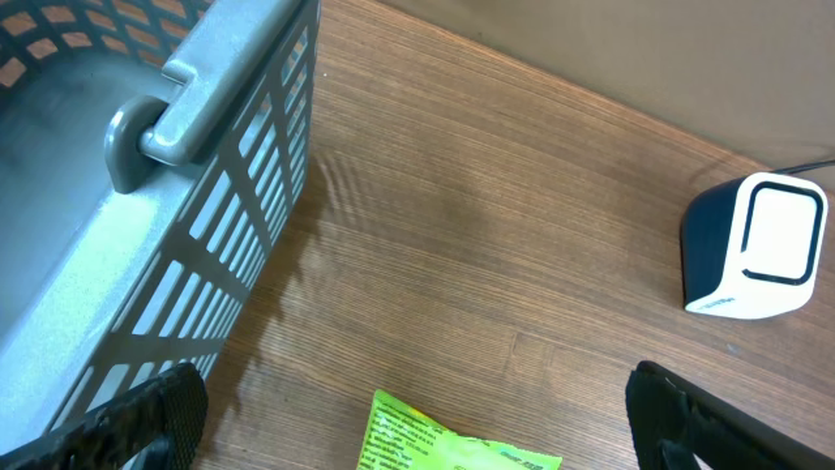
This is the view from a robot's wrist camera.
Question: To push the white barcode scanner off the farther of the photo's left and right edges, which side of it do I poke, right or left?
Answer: Right.

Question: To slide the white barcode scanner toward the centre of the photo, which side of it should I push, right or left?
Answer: Right.

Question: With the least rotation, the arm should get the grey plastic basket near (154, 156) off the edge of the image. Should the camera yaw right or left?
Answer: Right.

